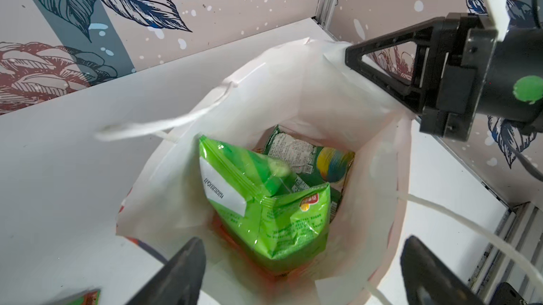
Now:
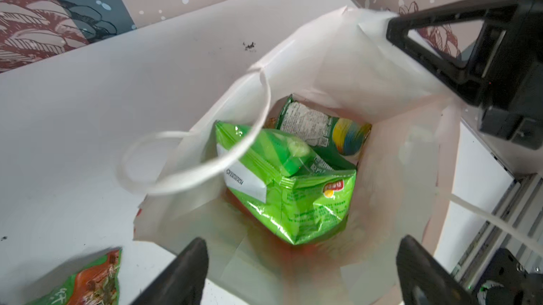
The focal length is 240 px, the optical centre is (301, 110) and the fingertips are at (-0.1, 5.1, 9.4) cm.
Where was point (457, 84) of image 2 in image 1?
[403, 96]
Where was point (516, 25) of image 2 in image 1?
[435, 42]
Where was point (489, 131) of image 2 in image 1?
[428, 129]
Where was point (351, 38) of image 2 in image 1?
[319, 67]
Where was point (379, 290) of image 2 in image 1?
[350, 296]
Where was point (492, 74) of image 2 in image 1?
[426, 83]
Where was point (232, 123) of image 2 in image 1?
[215, 139]
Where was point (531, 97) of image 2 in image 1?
[449, 94]
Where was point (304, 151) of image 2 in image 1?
[284, 171]
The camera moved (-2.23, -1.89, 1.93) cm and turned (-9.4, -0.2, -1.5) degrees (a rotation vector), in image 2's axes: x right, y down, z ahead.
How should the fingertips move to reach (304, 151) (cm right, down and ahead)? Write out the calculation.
In image 1: (284, 171)
Lens distortion: small
With the camera's turn undone = (284, 171) rotated by (9.4, 0.2, 1.5) degrees = (284, 130)
Shift in y = 130 - 151 = -21 px
Pixels from centre = 130 - 110 = 20 px
Depth = (focal length * move down - pixels from centre * move ahead) / shift = (240 * (-1.89) - 20 * 1.93) / (-21) = (-453.6 - 38.6) / (-21) = -492.2 / (-21) = 23.4 cm
Right of the camera ~ 0.2 cm
Down from the camera ~ 3.8 cm
From the fingertips = (right, down, depth) - fingertips = (0.2, 3.8, 23.4) - (-0.1, 5.1, 9.4) = (0.3, -1.3, 14.0) cm
Between the fingers? no
